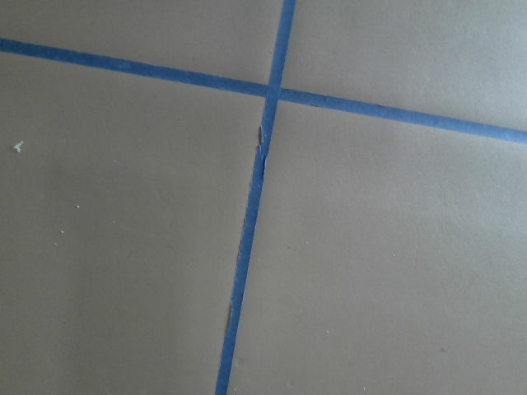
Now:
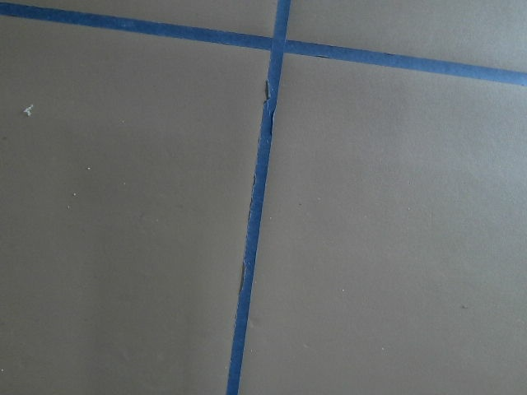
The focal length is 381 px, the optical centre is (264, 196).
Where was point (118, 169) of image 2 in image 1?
[109, 209]
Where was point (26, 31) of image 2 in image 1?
[19, 67]
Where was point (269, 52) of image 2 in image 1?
[264, 99]
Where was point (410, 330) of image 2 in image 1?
[391, 371]
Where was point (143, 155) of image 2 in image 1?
[134, 195]
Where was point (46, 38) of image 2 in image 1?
[39, 75]
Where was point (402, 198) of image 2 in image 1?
[387, 245]
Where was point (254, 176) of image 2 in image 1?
[245, 219]
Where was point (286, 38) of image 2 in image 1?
[281, 86]
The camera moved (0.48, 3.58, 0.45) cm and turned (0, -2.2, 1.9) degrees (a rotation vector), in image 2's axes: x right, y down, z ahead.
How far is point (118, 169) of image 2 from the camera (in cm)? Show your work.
Same point in image 1: (109, 209)
Lens distortion: small
Corrected for the turn = (109, 209) rotated by (0, 2.2, -1.9) degrees = (126, 214)
Disparity in y = 214 - 169 = 45 px
Pixels from centre = 214 - 196 = 18 px
Depth = (focal length * move down - pixels from centre * move ahead) / disparity = (381 * 3.58 - 18 * 0.45) / 45 = (1363.98 - 8.1) / 45 = 1355.88 / 45 = 30.1 cm
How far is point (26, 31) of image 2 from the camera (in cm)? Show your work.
Same point in image 1: (19, 67)
Lens distortion: small
Corrected for the turn = (19, 67) rotated by (0, 2.2, -1.9) degrees = (35, 78)
Disparity in y = 78 - 31 = 47 px
Pixels from centre = 78 - 196 = -118 px
Depth = (focal length * move down - pixels from centre * move ahead) / disparity = (381 * 3.58 - (-118) * 0.45) / 47 = (1363.98 - (-53.1)) / 47 = 1417.08 / 47 = 30.2 cm
